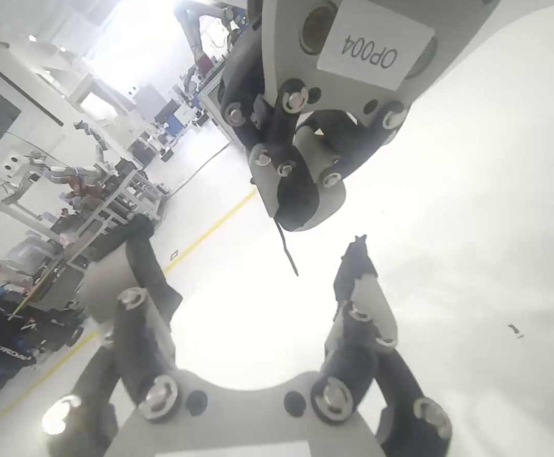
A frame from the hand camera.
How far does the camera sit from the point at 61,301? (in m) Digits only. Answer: 2.85
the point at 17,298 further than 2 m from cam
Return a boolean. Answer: true
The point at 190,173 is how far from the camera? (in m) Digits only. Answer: 4.49
